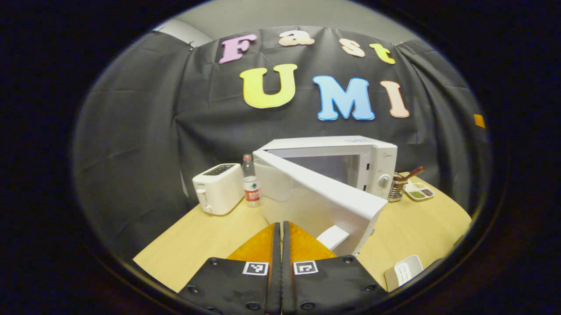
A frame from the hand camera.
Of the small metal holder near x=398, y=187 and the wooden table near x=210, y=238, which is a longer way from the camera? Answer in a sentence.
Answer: The small metal holder lies farther out.
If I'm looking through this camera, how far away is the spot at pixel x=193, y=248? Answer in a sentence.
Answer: It's roughly 283 mm from the lens.
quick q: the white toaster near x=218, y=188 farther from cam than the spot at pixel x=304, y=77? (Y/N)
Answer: N.
